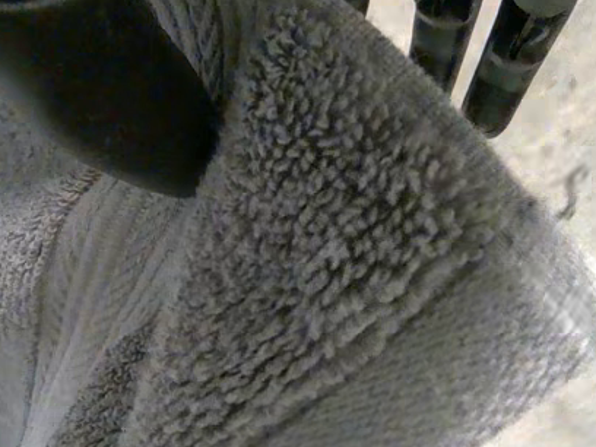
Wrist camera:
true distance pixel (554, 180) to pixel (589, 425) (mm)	269
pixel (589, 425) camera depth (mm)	616
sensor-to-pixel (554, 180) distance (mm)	671
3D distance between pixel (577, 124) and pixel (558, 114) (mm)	24
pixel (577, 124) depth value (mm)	667
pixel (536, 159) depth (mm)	685
